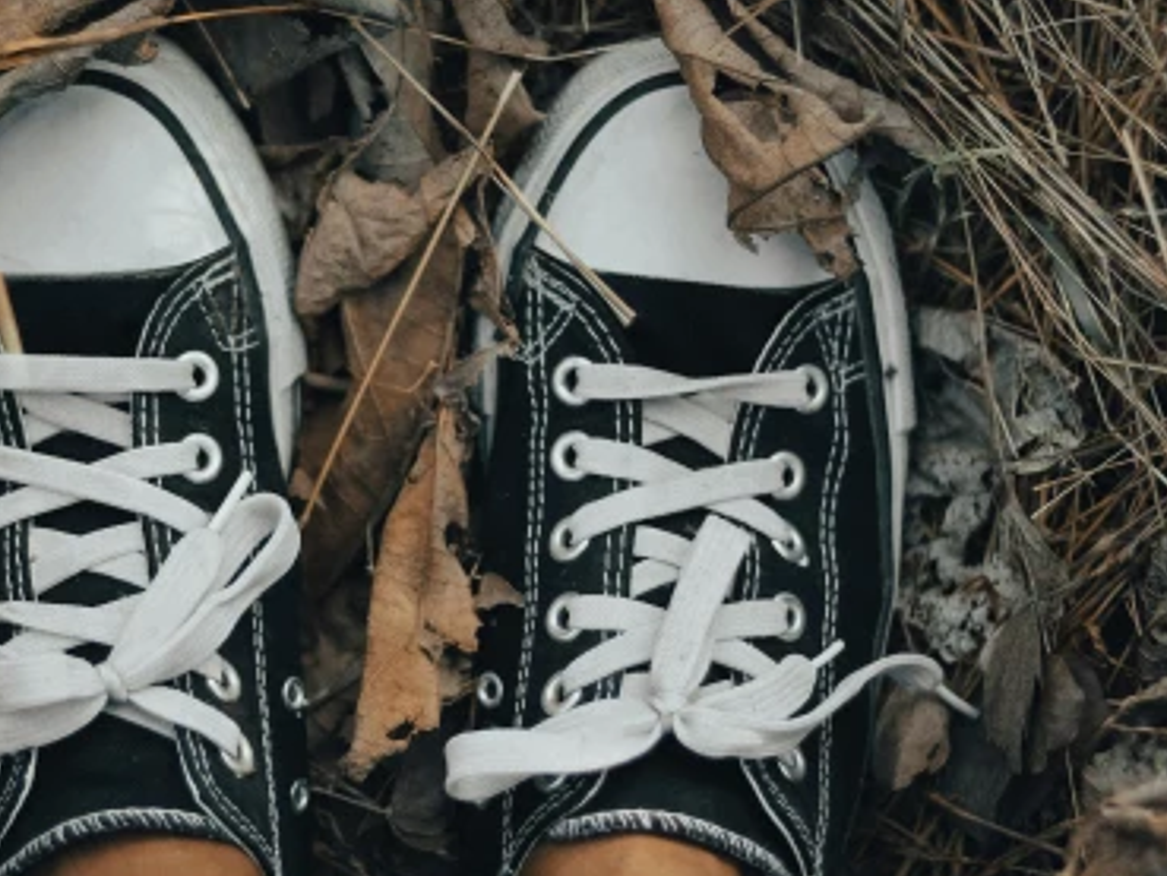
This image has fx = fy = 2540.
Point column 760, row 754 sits 59.3cm from the camera.
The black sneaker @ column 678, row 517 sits 62.5cm from the camera.
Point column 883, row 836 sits 62.2cm from the camera.
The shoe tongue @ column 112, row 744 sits 59.0cm from the camera.
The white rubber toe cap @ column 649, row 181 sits 61.2cm from the camera.
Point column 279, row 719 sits 60.2cm from the camera.
